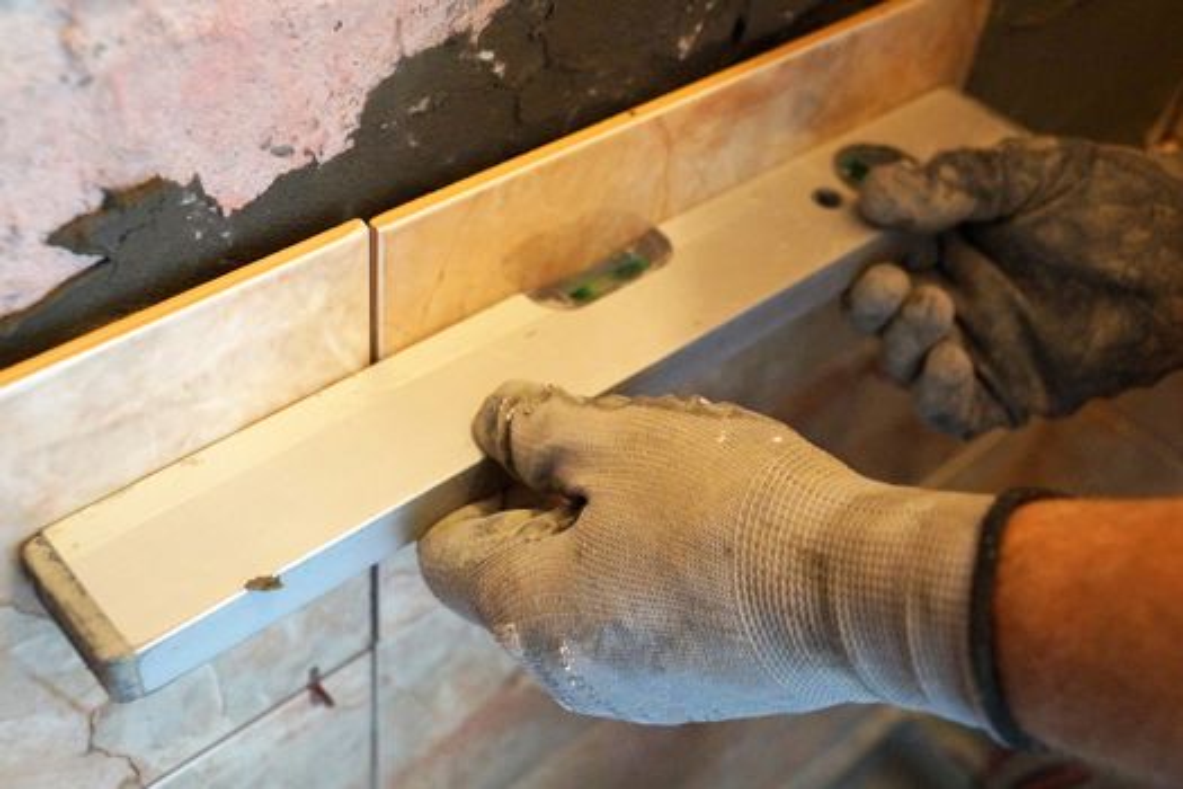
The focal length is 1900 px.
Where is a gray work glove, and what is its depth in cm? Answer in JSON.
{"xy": [708, 564], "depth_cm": 61.8}
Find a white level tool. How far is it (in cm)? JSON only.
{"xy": [424, 409], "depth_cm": 68.1}
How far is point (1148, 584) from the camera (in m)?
0.557
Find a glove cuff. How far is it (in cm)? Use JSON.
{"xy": [985, 618], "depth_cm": 56.8}
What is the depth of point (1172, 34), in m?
0.943
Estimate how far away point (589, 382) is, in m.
0.697
